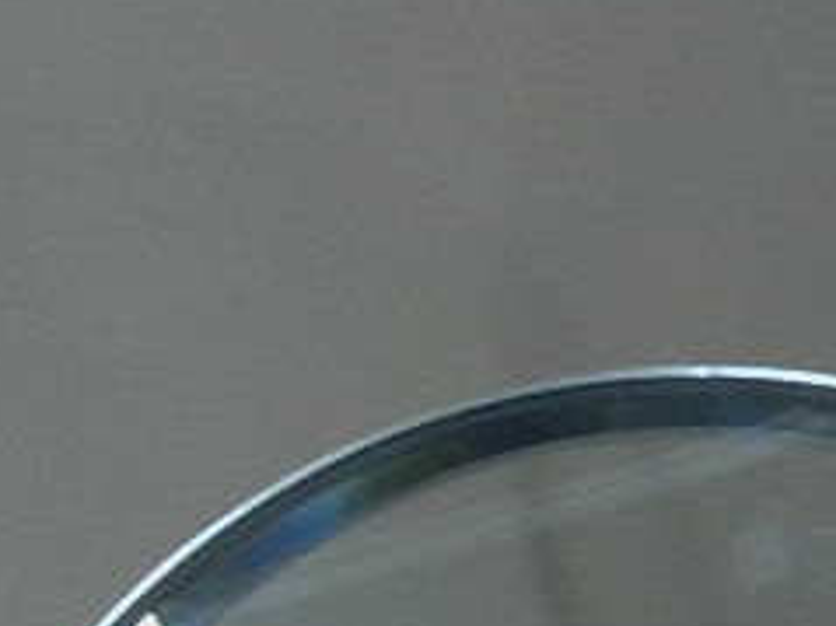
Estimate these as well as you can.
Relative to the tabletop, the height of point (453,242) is zero centimetres.
